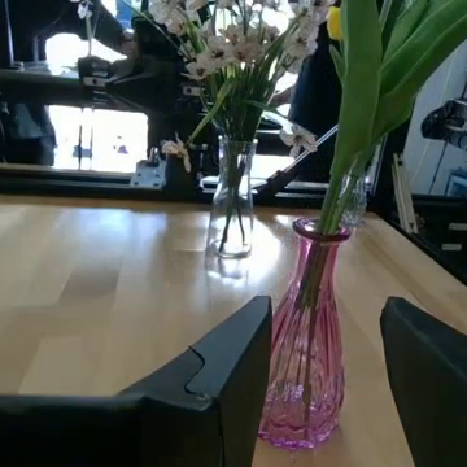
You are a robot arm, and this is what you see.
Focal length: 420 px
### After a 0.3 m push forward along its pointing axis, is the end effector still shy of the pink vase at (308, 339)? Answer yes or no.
No.

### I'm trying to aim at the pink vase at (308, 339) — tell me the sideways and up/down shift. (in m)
The move is 0.000 m left and 0.095 m down.

